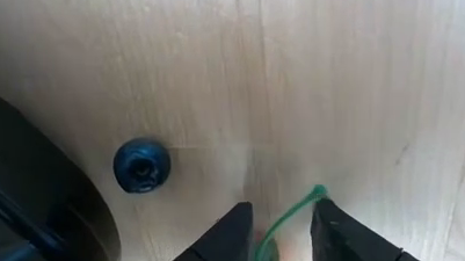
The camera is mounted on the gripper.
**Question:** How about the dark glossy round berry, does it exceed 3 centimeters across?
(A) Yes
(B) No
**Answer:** B

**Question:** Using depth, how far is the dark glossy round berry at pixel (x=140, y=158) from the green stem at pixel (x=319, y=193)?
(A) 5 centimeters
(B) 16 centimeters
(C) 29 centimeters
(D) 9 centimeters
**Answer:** A

